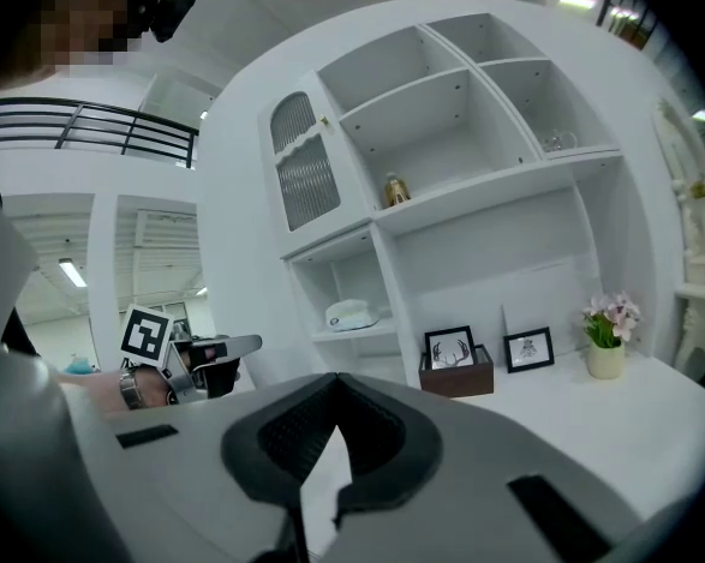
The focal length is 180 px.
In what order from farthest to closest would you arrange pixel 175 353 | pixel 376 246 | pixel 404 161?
pixel 404 161, pixel 376 246, pixel 175 353

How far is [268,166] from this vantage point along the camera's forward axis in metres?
0.518

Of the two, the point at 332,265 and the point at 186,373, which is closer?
the point at 186,373

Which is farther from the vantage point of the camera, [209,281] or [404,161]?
[209,281]

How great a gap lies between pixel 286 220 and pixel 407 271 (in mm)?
425

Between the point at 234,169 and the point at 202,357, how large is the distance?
138.1 cm

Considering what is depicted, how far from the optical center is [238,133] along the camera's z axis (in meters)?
0.998

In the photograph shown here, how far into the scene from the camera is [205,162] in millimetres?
1290

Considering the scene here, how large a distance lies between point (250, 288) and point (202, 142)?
200.3 cm

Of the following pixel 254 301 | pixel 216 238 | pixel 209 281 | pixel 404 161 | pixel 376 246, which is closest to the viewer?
pixel 376 246

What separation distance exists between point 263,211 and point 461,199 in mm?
919

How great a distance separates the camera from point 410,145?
0.554 m

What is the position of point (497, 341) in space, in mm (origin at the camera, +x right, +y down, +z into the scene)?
(475, 190, 490)

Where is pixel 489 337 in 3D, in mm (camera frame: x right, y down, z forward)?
(449, 179, 504)

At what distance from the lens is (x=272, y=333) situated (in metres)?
0.931

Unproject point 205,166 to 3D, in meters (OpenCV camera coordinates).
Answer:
(-1.407, -1.150, 1.288)

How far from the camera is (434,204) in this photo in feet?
1.260

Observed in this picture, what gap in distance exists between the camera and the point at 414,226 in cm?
53.9

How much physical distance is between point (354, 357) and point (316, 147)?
28.89 inches

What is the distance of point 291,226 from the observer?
0.492m

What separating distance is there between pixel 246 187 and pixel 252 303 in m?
0.723

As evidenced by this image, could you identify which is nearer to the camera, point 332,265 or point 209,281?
point 332,265

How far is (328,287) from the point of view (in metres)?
0.657
